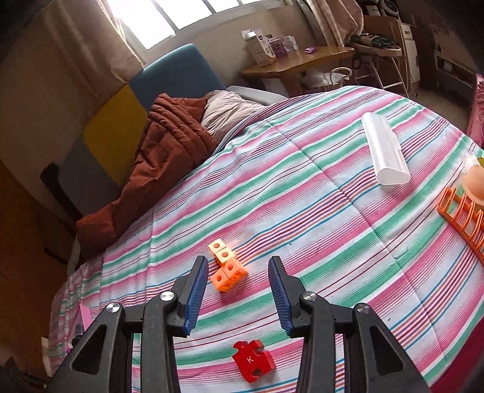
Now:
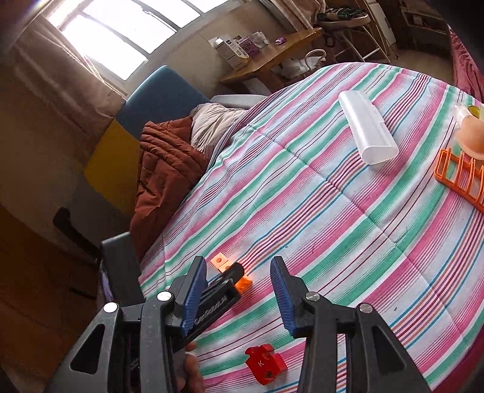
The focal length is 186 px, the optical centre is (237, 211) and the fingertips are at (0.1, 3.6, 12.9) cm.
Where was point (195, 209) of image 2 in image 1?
[196, 189]
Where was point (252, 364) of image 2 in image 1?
[240, 359]
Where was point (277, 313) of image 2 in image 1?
[272, 309]
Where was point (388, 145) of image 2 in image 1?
[402, 170]
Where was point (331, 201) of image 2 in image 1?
[340, 209]
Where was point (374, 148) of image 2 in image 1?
[390, 170]
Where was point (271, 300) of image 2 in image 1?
[266, 295]
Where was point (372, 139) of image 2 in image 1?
[389, 162]
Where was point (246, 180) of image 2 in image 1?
[255, 171]
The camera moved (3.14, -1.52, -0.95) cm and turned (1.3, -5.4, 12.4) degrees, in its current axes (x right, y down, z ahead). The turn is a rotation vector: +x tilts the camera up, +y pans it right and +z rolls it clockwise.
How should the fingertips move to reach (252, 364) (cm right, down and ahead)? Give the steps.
Match in image 1: (240, 359)
Lens distortion: too large to triangulate
Estimated depth ~ 14.4 cm
Right of the camera ~ 1.5 cm
Down from the camera ~ 16.0 cm
From the fingertips = (right, down, depth) - fingertips = (1.5, 16.0, 14.4) - (0.1, 3.6, 12.9) = (1.4, 12.4, 1.5) cm
Between the fingers? no
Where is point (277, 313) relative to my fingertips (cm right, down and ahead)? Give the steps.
Match in image 1: (272, 309)
Lens distortion: significant, but it mostly cancels in the depth
With the camera's turn undone = (272, 309) rotated by (-1.3, 5.4, -12.4) degrees = (313, 305)
Parallax in x = 313 - 277 = 36 px
Pixels from centre = 313 - 237 = 76 px
Depth = (focal length * move right - pixels from centre * move ahead) / parallax = (186 * 3.14 - 76 * (-0.95)) / 36 = (584.04 - (-72.2)) / 36 = 656.24 / 36 = 18.2 cm
Right of the camera ~ 4.5 cm
Down from the camera ~ 11.5 cm
From the fingertips = (right, down, depth) - fingertips = (4.5, 11.5, 18.2) - (0.1, 3.6, 12.9) = (4.4, 7.9, 5.3) cm
Between the fingers? no
